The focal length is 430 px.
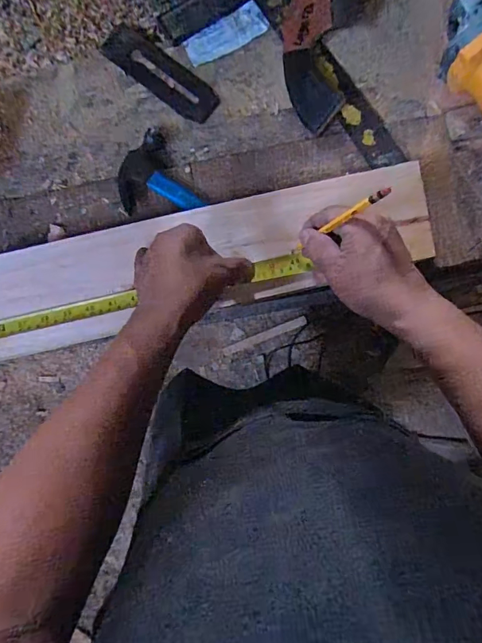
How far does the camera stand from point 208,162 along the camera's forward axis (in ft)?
1.744

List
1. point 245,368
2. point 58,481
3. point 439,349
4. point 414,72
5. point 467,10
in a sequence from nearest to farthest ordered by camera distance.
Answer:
point 58,481 → point 439,349 → point 467,10 → point 414,72 → point 245,368

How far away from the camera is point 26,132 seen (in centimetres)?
55.2

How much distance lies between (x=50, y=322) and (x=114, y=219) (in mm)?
153

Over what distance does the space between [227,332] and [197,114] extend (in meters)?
0.794

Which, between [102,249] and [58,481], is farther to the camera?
[102,249]

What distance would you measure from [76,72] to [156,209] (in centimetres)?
21.4

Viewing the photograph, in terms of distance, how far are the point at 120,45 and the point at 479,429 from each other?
601mm

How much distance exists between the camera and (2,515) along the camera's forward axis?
26.0 centimetres

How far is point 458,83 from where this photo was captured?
47.3 cm

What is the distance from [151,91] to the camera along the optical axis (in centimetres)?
54.2

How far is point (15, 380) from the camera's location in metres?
1.300

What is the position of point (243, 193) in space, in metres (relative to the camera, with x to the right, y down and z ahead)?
(0.003, -0.157, 0.520)

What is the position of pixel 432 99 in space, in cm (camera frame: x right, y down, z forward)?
(23.2, -26.9, 51.5)

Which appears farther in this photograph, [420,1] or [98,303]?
[420,1]

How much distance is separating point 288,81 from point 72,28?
0.295m

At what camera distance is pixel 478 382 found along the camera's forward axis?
1.066 ft

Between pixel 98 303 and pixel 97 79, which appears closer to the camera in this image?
pixel 98 303

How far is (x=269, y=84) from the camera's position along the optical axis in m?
0.535

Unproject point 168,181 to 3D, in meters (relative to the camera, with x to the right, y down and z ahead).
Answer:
(-0.089, -0.173, 0.525)

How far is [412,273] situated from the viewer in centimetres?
37.4

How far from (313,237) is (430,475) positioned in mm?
228

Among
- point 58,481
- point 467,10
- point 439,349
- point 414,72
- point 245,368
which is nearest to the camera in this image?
point 58,481
